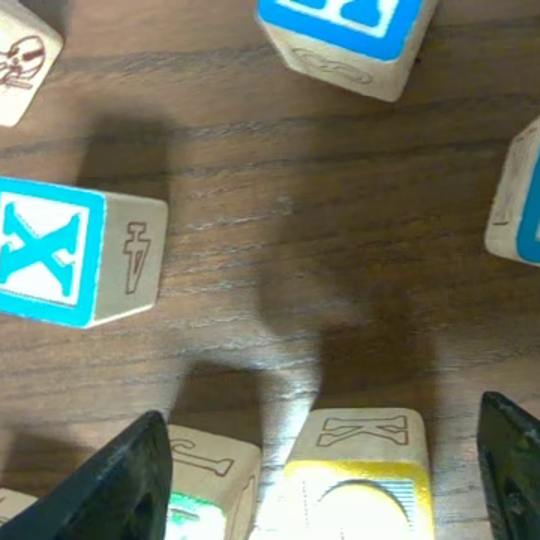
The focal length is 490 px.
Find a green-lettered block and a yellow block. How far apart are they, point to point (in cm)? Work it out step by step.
Green-lettered block: pixel (201, 488), depth ≈ 11.0 cm
Yellow block: pixel (350, 480), depth ≈ 10.1 cm
Difference across the image ≈ 3.3 cm
Depth difference = 11.0 − 10.1 = 0.9 cm
Distance = √(difference across the image² + depth difference²) = √(3.3² + 0.9²) = 3.4 cm
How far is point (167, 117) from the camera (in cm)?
13.6
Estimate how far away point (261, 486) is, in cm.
13.7
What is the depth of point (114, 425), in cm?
14.3
